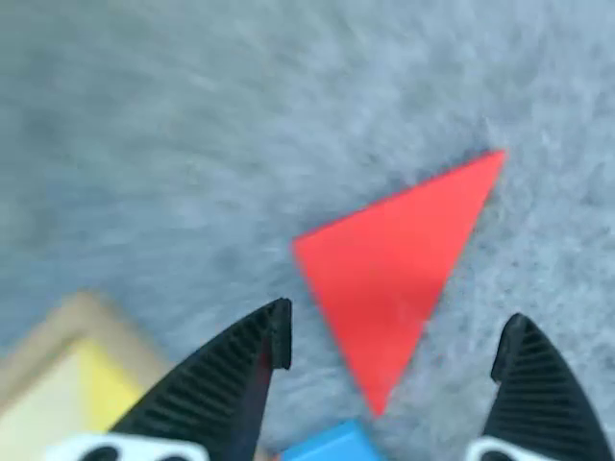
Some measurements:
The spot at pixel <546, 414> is 0.06 m above the tabletop.
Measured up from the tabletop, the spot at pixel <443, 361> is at 0.00 m.
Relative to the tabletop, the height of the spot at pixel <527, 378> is 0.05 m.
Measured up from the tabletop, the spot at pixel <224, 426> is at 0.07 m.
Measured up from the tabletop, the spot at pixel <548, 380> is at 0.05 m.
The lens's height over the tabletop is 0.14 m.
